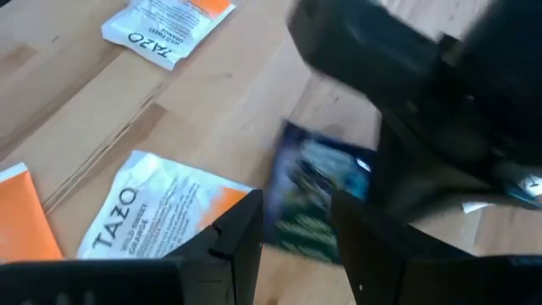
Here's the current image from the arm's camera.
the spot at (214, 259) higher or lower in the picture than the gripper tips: lower
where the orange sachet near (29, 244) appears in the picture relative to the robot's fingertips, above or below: below
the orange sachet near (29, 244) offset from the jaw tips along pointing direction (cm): 1.8
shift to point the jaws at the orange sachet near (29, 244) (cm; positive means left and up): (+13.7, -3.6)
